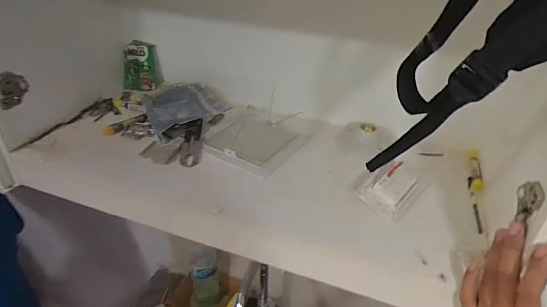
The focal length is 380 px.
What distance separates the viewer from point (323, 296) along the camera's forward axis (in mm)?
1090

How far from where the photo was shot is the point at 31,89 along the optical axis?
643 millimetres

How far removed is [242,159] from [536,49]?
432 mm

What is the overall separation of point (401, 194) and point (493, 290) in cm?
16.9

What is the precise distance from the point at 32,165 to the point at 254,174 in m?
0.395

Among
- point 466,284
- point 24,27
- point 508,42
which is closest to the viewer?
point 508,42

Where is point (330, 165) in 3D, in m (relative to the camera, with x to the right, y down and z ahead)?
(0.095, 0.020, 0.625)

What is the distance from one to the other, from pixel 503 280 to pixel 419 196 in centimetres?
16.5

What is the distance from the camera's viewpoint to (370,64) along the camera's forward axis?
678 mm

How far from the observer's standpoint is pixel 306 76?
70.7cm

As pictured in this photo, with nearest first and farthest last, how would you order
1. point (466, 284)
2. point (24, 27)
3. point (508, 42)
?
point (508, 42), point (466, 284), point (24, 27)

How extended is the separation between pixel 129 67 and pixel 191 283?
2.218 feet

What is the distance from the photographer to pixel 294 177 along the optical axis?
1.956ft

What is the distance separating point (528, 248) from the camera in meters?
0.372

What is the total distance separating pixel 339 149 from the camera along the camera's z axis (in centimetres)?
65.5

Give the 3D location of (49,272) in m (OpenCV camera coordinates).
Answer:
(-1.022, 0.542, 1.711)

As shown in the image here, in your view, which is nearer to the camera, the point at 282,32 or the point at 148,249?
the point at 282,32

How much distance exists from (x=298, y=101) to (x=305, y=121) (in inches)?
1.61

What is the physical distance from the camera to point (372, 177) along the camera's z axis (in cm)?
55.6

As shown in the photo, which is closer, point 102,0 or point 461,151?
point 461,151

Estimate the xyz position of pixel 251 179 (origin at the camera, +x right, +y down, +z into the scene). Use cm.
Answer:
(-3.4, 4.0, 57.6)

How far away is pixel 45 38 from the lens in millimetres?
660
